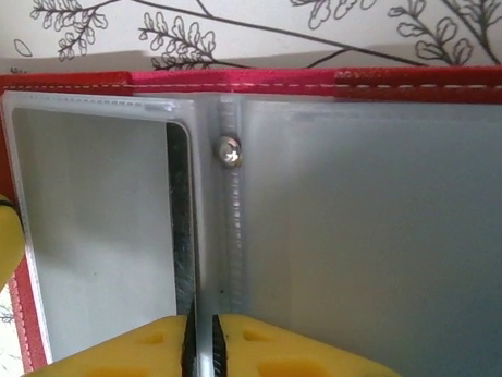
Robot, is the small metal rivet under 3in from your finger tips?
A) No
B) Yes
B) Yes
